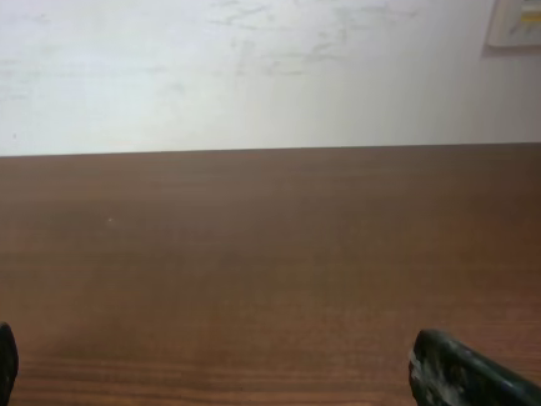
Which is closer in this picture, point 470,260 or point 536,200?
point 470,260

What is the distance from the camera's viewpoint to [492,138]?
2.141ft

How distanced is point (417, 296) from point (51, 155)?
1.804 ft

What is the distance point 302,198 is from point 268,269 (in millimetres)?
143

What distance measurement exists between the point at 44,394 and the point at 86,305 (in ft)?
0.280

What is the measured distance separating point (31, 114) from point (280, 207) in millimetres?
406

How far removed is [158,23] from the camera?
0.526m

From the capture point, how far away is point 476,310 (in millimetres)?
349

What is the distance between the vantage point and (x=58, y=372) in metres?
0.274

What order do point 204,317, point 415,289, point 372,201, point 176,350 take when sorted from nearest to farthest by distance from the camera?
point 176,350 → point 204,317 → point 415,289 → point 372,201

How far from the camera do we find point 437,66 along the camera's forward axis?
0.590 metres

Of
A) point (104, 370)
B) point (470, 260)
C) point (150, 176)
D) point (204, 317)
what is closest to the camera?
point (104, 370)

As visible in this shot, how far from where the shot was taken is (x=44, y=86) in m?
0.553

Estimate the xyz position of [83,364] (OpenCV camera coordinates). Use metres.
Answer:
(-0.137, 0.119, 0.281)

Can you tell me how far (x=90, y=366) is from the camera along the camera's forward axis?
11.01 inches

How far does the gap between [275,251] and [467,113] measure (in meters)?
0.398

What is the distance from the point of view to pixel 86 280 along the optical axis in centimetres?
35.9

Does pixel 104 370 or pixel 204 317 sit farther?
pixel 204 317

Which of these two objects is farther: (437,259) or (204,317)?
(437,259)

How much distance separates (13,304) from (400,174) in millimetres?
475

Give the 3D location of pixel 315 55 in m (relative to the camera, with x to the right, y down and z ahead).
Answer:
(0.060, -0.202, 0.567)

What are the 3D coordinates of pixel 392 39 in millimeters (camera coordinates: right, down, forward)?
(161, -219, 565)

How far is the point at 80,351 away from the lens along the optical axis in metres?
0.290
